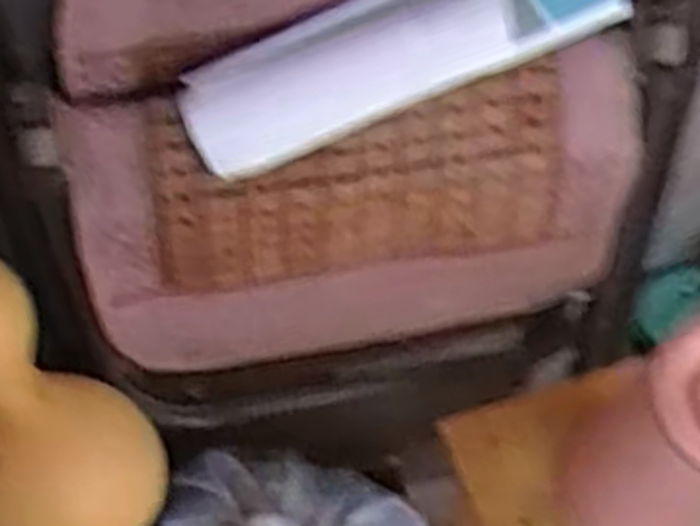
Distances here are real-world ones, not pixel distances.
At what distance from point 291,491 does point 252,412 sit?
0.292ft

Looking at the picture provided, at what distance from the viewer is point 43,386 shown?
36.78 inches

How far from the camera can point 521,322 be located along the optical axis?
112.3 cm

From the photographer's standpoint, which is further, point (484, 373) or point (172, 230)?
point (484, 373)

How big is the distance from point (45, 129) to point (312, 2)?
209mm

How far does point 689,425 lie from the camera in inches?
28.40

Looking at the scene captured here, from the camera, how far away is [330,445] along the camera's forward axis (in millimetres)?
1250

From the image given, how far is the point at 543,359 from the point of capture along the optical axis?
3.834 ft

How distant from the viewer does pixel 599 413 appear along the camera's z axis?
3.004ft

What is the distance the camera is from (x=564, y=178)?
87.7cm

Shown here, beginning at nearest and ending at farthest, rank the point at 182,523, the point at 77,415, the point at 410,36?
the point at 410,36
the point at 77,415
the point at 182,523

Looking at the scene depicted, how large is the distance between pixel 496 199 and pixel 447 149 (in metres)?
0.06

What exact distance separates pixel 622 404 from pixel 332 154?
298mm

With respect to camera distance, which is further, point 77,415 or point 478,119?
point 77,415

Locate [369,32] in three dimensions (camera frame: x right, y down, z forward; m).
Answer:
(0.013, -0.161, 0.822)

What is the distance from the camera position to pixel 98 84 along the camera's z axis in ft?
2.91

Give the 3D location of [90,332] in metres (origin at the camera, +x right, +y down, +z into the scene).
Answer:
(-0.221, 0.059, 0.983)

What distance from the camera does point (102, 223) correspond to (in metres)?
0.88

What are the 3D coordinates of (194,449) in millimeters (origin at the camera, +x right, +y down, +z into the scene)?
(-159, 190, 1171)

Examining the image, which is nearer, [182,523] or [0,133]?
[0,133]

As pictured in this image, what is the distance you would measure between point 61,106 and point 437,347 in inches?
18.28

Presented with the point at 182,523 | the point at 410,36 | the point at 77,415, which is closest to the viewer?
the point at 410,36

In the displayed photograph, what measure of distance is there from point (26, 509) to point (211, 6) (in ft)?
1.42
